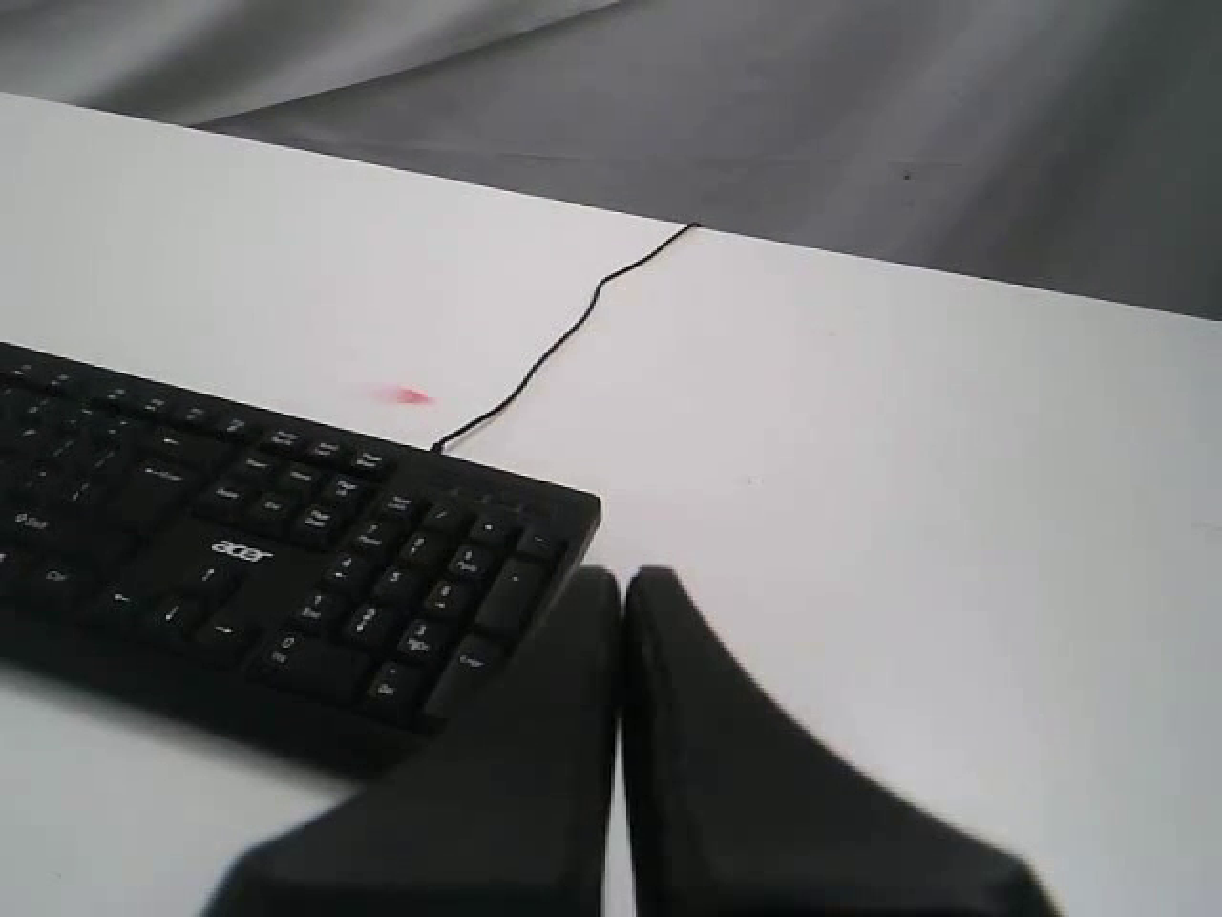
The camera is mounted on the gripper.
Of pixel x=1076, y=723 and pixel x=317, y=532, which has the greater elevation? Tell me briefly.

Pixel x=317, y=532 is higher.

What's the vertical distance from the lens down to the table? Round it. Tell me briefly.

The camera is at 27 cm.

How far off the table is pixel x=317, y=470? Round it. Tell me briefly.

It's 3 cm up.

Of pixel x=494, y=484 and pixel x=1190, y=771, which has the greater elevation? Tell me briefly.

Pixel x=494, y=484 is higher.

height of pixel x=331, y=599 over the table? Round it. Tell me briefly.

Its height is 2 cm.

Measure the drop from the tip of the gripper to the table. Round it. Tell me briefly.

The drop is 18 cm.

